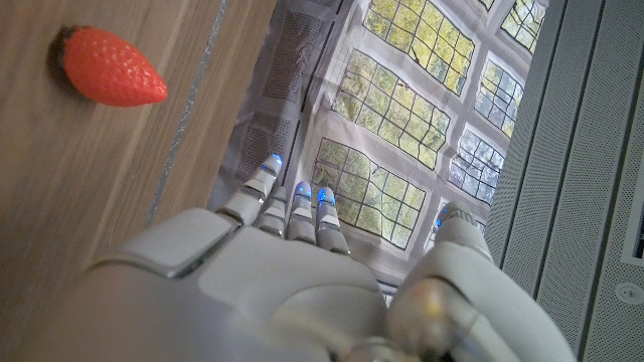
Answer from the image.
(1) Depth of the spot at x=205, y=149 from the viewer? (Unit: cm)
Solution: 41.0 centimeters.
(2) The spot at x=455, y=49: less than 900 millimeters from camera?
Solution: yes
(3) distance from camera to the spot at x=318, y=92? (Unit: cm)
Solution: About 54.3 centimeters from the camera.
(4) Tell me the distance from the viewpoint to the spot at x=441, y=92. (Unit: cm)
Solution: The depth is 64.7 centimeters.
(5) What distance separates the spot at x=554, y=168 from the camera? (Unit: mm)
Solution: Its depth is about 1209 millimeters.
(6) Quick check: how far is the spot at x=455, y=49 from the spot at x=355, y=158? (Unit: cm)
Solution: Roughly 45.1 centimeters.
